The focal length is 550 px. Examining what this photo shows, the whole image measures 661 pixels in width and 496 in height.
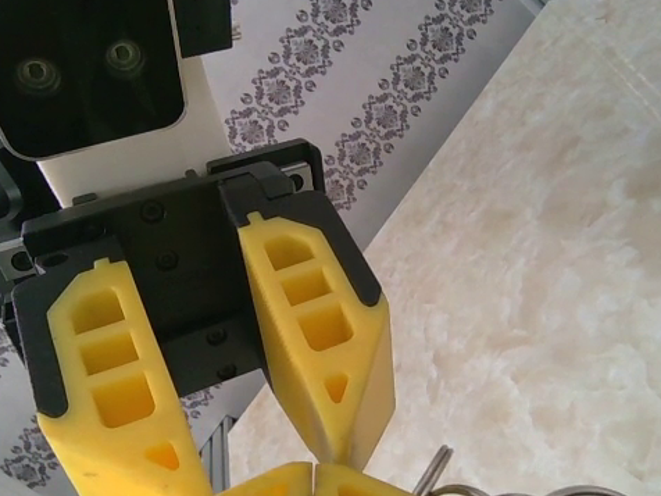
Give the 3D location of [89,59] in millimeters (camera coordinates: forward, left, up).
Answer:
(117, 51, 40)

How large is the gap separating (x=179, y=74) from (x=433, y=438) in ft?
1.160

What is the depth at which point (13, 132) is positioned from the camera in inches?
4.68

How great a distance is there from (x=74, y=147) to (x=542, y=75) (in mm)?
569

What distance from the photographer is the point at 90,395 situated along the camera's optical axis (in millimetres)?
104

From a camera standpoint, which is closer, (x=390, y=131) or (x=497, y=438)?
(x=497, y=438)

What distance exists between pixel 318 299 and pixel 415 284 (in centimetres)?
45.1

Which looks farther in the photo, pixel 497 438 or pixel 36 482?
pixel 36 482

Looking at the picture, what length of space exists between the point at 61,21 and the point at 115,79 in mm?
17

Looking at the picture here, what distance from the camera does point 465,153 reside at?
644 millimetres

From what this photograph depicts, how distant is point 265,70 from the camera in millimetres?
695

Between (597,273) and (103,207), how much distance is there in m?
0.333

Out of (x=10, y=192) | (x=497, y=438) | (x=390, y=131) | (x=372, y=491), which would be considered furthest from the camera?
(x=390, y=131)

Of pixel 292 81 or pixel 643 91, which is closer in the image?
pixel 643 91

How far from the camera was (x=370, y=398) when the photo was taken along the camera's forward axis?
112 millimetres

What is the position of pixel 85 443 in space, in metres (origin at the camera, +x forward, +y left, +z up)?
(0.098, 0.046, -0.036)

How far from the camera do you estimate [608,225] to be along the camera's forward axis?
1.279ft

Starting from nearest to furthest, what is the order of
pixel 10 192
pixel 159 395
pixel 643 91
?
pixel 159 395
pixel 10 192
pixel 643 91

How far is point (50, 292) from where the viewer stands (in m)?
0.120

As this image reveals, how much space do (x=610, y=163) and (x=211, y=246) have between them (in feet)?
1.220

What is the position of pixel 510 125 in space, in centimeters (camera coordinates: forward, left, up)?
(59.3, -19.0, 12.9)

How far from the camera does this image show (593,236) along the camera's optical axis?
0.395m

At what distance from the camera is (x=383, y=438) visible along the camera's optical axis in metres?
0.459
